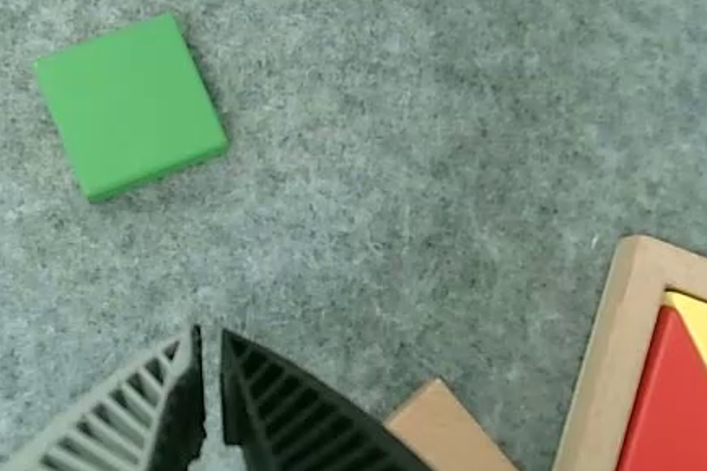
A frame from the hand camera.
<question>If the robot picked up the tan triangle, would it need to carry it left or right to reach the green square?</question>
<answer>left</answer>
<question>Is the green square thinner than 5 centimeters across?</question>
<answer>Yes.</answer>
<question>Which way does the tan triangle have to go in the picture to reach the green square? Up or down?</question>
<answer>up</answer>
